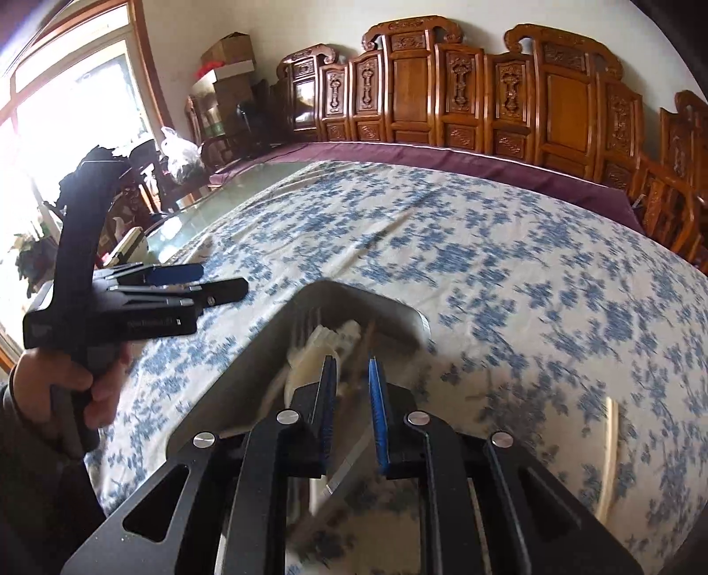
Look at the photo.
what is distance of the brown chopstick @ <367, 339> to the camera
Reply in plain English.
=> The range from the camera to the brown chopstick @ <367, 339> is 22.3 centimetres.
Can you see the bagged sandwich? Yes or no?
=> no
